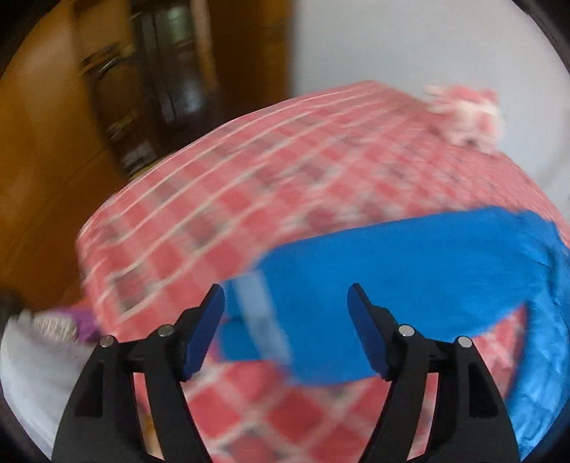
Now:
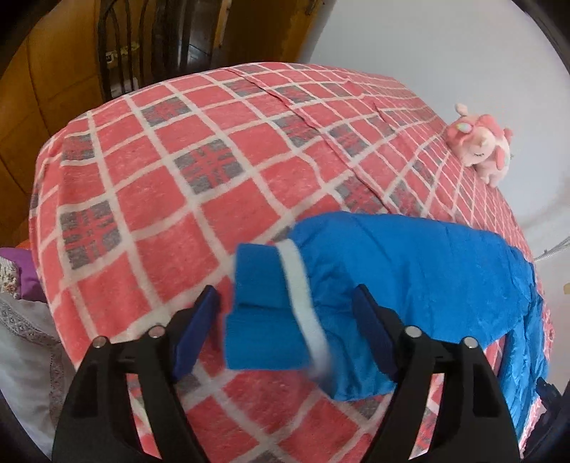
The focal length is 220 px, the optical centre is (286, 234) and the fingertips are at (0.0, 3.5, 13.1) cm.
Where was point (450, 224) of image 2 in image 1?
[428, 216]
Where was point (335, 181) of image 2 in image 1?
[303, 211]
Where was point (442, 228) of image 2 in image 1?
[413, 225]
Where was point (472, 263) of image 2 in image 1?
[458, 248]
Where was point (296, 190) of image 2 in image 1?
[270, 229]
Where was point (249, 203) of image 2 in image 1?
[236, 246]
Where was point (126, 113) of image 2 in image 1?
[142, 194]
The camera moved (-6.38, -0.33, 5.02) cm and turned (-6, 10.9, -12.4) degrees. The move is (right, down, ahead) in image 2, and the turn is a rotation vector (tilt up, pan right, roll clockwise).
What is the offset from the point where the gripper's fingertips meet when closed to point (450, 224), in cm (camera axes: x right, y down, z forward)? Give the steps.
Same point in image 1: (428, 216)
Lens distortion: too large to triangulate
Depth by eye ≈ 21.3 cm
Right of the camera ≈ 20.0 cm
Down from the camera ≈ -1.2 cm
Offset = (right, down, depth) - fingertips = (20.0, -1.2, 21.3) - (0.0, 3.5, 13.1) = (20.0, -4.7, 8.2) cm
Would closing now pinch that exact spot? no
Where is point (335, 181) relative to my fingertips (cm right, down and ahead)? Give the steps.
Same point in image 1: (303, 211)
Lens distortion: small
With the camera's turn undone = (303, 211) rotated by (6, -10.9, 12.4) degrees = (268, 187)
Parallax in x = 268 - 335 = -67 px
Pixels from centre = 268 - 286 = -18 px
Depth = (focal length * move right - pixels from centre * move ahead) / parallax = (220 * (-6.38) - (-18) * 5.02) / (-67) = (-1403.6 - (-90.36)) / (-67) = -1313.24 / (-67) = 19.6 cm
Right of the camera ≈ 4.5 cm
Down from the camera ≈ -4.9 cm
Offset = (right, down, depth) - fingertips = (4.5, -4.9, 19.6) - (0.0, 3.5, 13.1) = (4.5, -8.4, 6.5) cm
Would closing now pinch that exact spot? no
